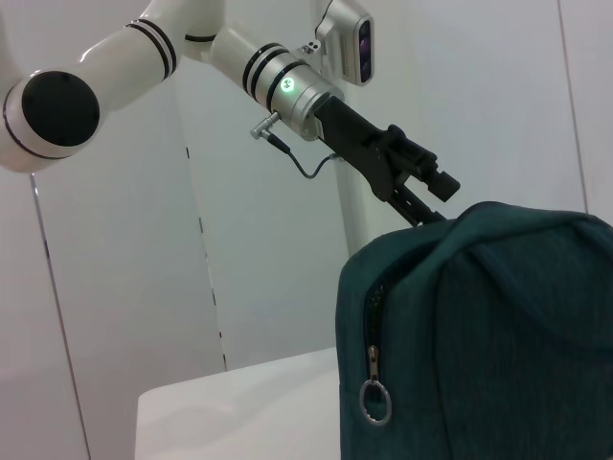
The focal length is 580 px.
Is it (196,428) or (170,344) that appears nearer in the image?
(196,428)

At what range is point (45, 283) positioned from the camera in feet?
4.898

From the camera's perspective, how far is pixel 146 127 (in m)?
1.489

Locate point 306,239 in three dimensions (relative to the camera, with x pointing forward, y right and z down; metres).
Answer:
(1.534, -0.016, 0.016)

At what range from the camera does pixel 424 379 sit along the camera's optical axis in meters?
0.366

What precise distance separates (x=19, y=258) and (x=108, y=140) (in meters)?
0.372

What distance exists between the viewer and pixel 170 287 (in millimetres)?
1555

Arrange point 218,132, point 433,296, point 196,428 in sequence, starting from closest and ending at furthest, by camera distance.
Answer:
point 433,296, point 196,428, point 218,132

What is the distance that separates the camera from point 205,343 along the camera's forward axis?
5.200 ft

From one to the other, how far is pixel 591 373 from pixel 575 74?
1.404ft

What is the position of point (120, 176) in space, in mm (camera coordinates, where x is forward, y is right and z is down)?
(1501, -496, -145)

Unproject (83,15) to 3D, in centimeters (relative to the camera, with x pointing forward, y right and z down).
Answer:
(143.8, -56.2, -53.3)

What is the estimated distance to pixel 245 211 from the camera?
152.6 cm

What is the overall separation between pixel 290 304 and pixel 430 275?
122.4cm

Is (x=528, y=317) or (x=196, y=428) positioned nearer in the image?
(x=528, y=317)

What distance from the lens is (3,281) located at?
4.833 ft

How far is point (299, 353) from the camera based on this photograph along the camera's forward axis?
1594mm

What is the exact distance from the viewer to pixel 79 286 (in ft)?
4.953

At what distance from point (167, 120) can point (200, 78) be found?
138 mm

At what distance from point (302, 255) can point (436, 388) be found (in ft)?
3.879

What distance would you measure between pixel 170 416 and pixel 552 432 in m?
0.385

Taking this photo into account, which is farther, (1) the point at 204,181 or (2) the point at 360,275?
(1) the point at 204,181

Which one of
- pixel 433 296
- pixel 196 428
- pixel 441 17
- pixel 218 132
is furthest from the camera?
pixel 218 132
